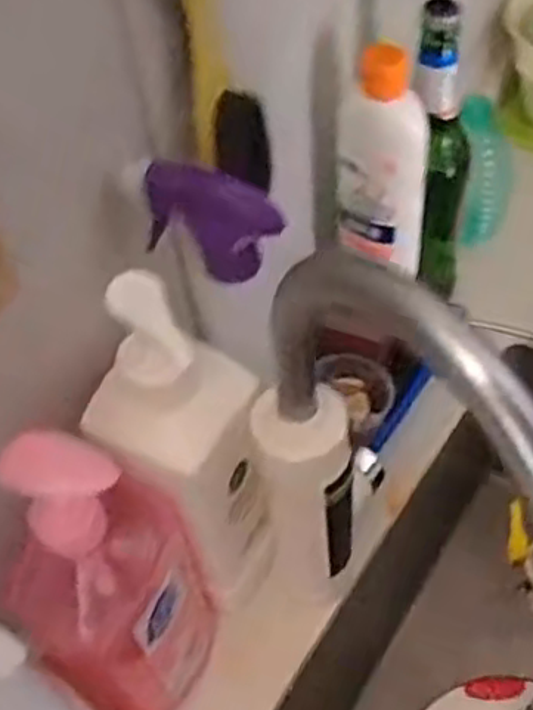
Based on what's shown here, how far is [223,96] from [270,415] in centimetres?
17.9

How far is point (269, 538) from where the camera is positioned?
0.590 meters

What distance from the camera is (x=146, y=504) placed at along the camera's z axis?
496 millimetres

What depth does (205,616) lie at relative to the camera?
1.904 ft

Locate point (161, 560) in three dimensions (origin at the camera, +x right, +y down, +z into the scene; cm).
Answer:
(-6.1, 12.0, 49.8)

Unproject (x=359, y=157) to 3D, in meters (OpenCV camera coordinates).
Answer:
(0.068, -0.137, 0.640)

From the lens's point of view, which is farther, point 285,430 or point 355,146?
point 355,146

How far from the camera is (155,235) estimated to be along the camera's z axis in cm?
50.8

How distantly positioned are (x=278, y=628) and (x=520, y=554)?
0.323m

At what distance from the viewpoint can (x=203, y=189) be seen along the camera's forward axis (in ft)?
1.507

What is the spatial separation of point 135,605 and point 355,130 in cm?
35.6

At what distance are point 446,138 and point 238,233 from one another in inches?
10.44

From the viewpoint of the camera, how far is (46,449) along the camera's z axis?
40.3 cm

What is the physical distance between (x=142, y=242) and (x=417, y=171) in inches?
9.23

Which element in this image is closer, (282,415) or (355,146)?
(282,415)

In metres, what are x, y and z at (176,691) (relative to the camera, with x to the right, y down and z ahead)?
(-0.059, 0.217, 0.539)

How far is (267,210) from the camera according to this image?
0.459m

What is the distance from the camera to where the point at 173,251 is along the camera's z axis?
51.9 cm

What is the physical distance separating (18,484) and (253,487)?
0.605 ft

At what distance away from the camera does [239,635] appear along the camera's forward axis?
614 millimetres
